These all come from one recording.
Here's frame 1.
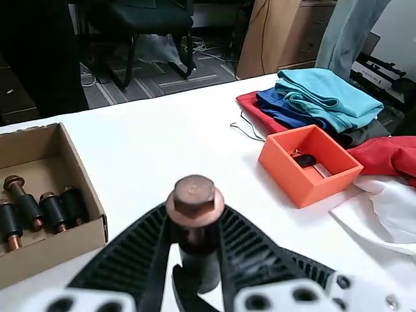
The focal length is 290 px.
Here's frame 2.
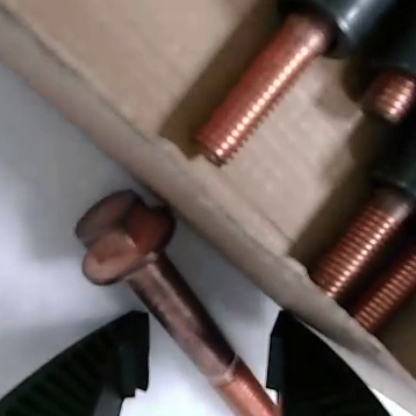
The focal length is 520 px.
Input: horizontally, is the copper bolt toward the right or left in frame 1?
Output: Left
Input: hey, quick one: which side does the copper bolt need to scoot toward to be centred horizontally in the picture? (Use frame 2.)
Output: Left
